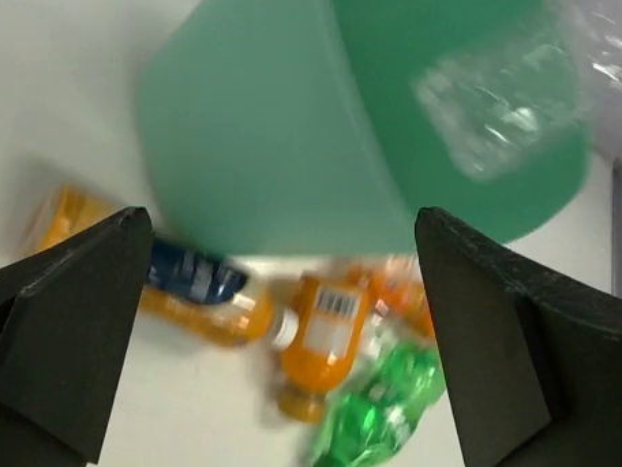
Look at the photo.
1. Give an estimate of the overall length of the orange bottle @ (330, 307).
11.6 centimetres
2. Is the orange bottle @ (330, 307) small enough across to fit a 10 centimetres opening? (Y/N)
Y
